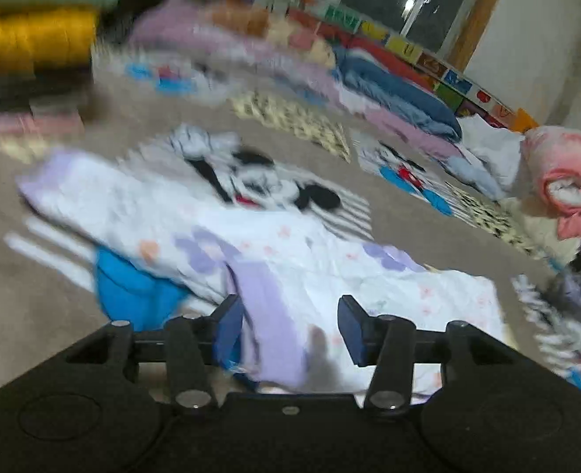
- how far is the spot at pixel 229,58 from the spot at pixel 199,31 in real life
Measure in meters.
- Looks like 0.208 m.
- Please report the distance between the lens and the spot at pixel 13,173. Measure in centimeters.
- Roughly 21.8 cm from the viewpoint.
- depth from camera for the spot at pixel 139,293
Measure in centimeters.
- Close to 19.4 cm.
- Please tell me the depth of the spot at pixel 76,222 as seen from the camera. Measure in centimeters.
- 20.0 cm.
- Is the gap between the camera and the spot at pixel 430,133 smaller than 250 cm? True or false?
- true
